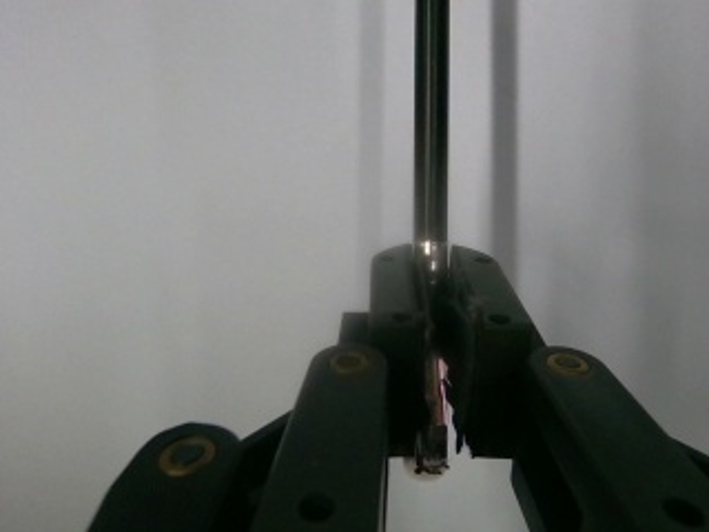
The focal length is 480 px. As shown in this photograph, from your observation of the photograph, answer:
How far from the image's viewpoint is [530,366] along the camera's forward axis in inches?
2.77

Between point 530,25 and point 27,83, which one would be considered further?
point 27,83

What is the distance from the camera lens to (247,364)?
0.179m

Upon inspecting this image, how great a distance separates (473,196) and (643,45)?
68 mm

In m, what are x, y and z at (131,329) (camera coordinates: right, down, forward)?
(-0.084, 0.024, 0.188)

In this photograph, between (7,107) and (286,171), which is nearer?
(286,171)

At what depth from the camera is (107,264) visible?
187 millimetres

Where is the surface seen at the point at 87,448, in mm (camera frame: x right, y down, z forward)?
(-106, 73, 198)

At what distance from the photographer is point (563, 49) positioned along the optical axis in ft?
0.477

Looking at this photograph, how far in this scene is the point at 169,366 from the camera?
0.186 metres

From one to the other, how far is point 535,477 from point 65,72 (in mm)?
202

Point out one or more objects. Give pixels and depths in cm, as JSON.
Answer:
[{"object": "pen", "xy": [428, 134], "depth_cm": 9.2}]

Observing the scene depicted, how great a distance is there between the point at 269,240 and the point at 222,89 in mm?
55

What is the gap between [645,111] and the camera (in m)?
0.142

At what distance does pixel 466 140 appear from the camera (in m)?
0.154

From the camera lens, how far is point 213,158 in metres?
0.173

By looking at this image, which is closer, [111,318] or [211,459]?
[211,459]

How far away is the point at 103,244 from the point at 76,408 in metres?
0.067
